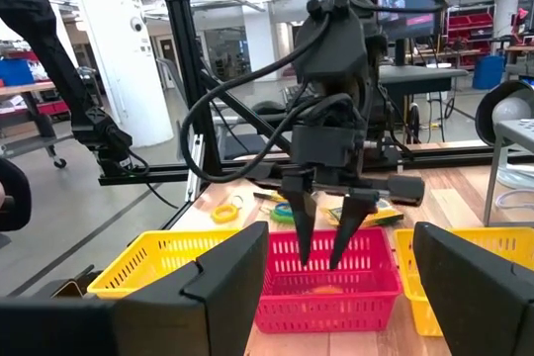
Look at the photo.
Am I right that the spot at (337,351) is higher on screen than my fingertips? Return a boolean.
False.
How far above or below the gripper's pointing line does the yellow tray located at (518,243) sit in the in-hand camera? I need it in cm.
13 cm down.
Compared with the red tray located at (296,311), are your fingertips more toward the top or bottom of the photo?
Top.
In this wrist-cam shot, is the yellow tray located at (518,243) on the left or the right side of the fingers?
Right.
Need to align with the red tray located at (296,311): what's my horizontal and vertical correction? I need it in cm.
2 cm left, 16 cm down.
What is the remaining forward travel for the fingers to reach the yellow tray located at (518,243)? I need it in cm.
Approx. 21 cm.
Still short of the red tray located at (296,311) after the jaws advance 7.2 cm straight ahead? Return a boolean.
True
